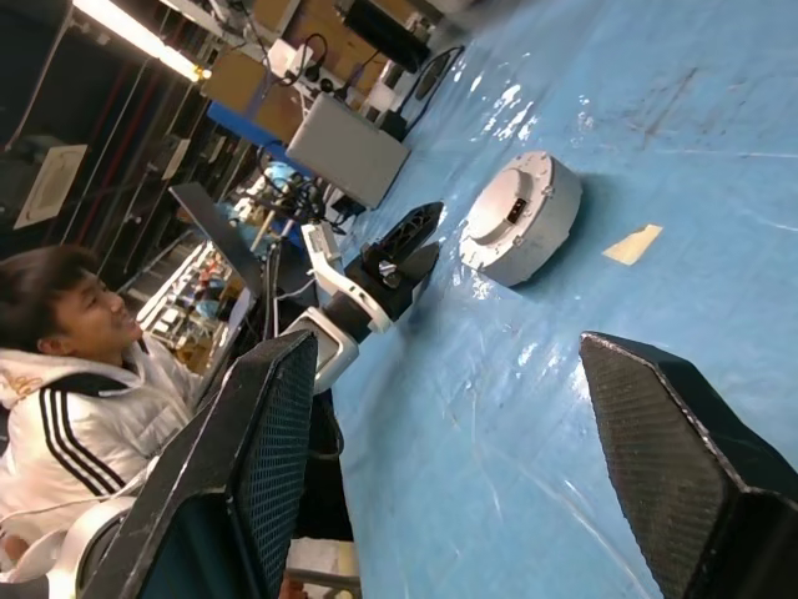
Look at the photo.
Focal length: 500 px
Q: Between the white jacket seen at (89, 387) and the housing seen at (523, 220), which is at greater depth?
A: white jacket
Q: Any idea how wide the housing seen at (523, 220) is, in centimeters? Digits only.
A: 8.0
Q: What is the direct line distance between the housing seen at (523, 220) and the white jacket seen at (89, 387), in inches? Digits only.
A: 38.5
